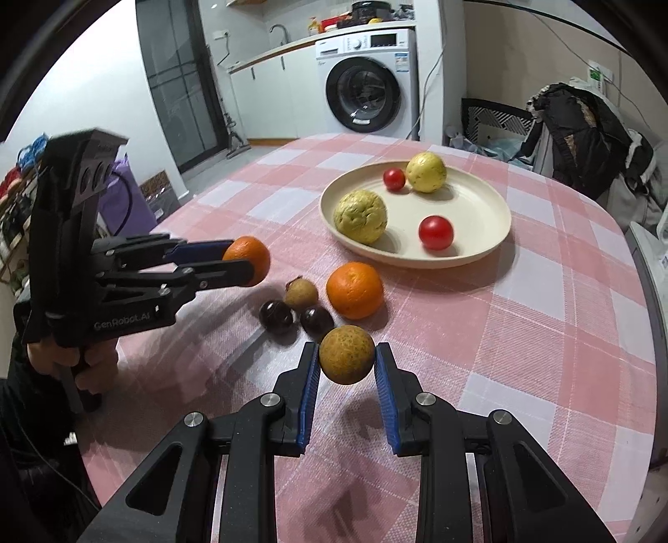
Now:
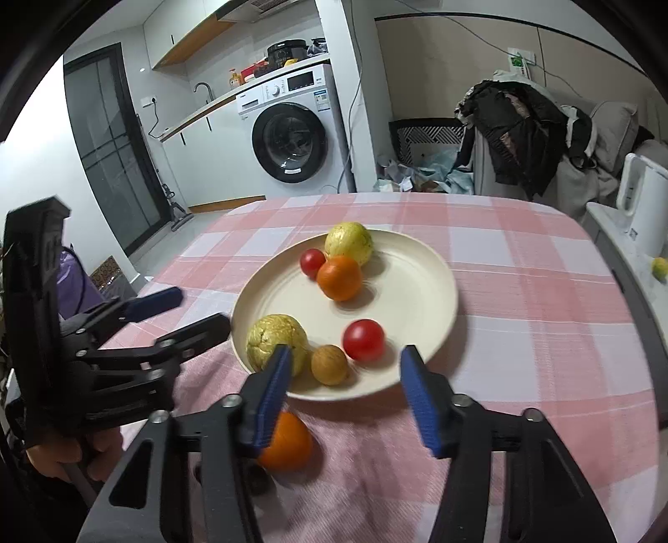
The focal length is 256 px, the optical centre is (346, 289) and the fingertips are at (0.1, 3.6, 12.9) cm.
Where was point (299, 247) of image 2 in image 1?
[381, 166]
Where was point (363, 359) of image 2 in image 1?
[433, 245]
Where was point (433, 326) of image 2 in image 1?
[489, 239]
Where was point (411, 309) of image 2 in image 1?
[472, 226]
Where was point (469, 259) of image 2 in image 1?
[520, 211]
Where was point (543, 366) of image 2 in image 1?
[570, 299]
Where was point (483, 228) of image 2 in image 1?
[535, 195]
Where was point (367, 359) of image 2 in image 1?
[436, 246]
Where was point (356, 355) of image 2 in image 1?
[428, 240]
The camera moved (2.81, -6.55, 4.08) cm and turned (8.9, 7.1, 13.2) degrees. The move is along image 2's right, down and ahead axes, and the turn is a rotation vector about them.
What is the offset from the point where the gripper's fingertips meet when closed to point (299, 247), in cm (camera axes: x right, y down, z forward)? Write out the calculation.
In image 1: (381, 166)
Lens distortion: too large to triangulate
Depth by eye ≈ 28.0 cm
Right of the camera ≈ -5.3 cm
Down from the camera ≈ -4.6 cm
Offset = (right, down, depth) − fingertips = (-5.3, -4.6, 28.0) − (0.1, 3.6, 12.9) = (-5.4, -8.2, 15.1) cm
Would closing now pinch that exact spot? no
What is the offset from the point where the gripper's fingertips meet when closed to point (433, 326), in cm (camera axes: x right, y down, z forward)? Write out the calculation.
In image 1: (489, 239)
Lens distortion: too large to triangulate
Depth by eye ≈ 18.3 cm
Right of the camera ≈ 6.6 cm
Down from the camera ≈ 2.8 cm
Offset = (right, down, depth) − fingertips = (6.6, 2.8, 18.3) − (0.1, 3.6, 12.9) = (6.5, -0.8, 5.4) cm
Would closing now pinch that exact spot? no
